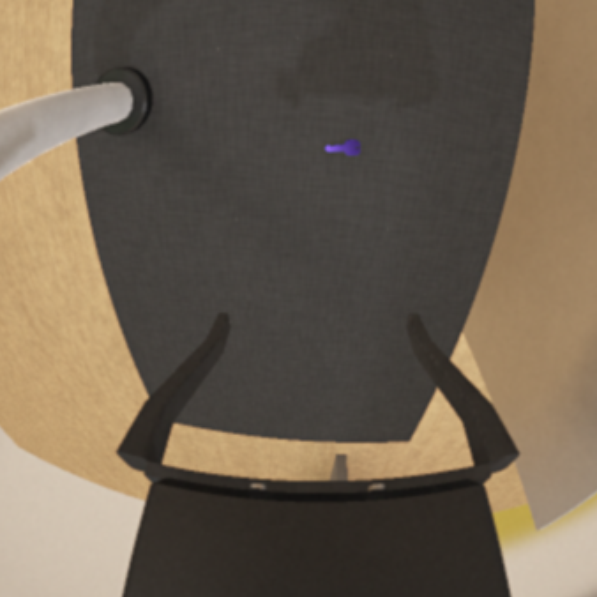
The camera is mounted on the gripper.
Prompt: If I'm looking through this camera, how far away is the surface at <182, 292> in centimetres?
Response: 51.4 centimetres

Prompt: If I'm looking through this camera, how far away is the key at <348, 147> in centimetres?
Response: 36.0 centimetres

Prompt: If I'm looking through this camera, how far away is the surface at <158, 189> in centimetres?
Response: 41.3 centimetres

